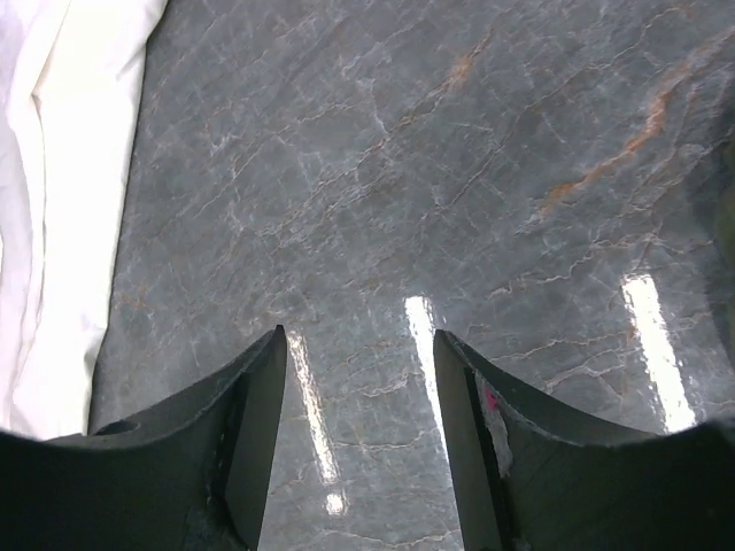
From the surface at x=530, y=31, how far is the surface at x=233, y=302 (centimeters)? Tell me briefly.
About 29.2 cm.
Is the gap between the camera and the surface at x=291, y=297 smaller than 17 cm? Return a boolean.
False
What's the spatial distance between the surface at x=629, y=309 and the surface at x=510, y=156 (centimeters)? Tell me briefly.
Straight line: 11.1 cm.
